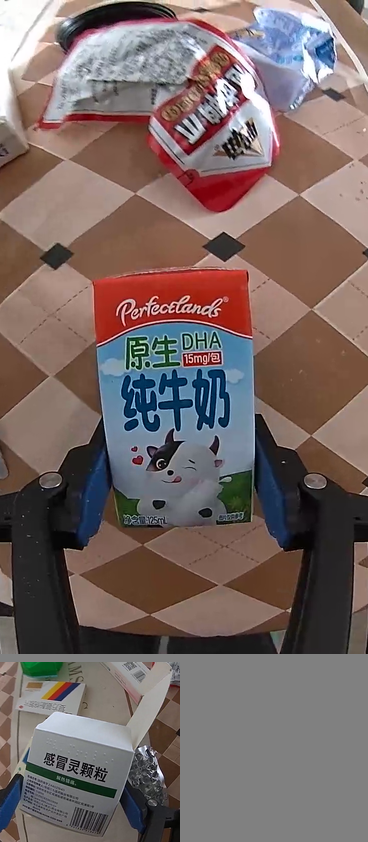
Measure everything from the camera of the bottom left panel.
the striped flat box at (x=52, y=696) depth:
22.6 cm
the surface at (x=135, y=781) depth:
16.0 cm
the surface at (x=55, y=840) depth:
20.3 cm
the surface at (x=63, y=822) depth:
9.6 cm
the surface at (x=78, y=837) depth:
19.7 cm
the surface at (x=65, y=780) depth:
9.5 cm
